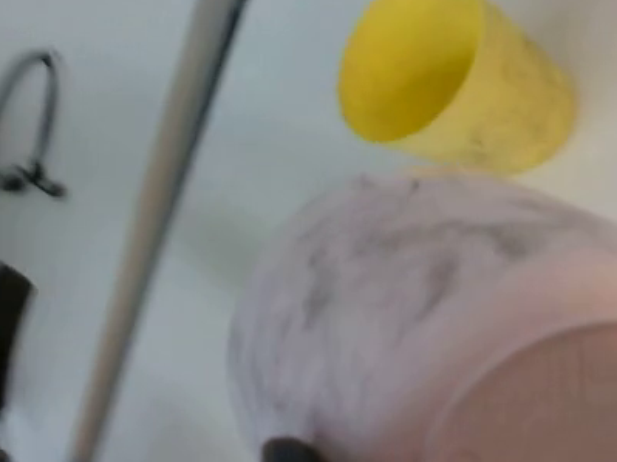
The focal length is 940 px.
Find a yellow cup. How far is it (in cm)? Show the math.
Position in the image: (404, 76)
Edge pixels: (367, 13), (527, 167)
Span in pixels = √((527 − 367)² + (167 − 13)²) = 222 px
Actual span ≈ 10.3 cm
Depth = focal length × actual span ÷ span in pixels = 940 × 10.3 ÷ 222 = 43.6 cm
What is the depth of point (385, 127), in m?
0.431
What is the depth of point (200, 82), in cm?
74.3
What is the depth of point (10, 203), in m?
0.928
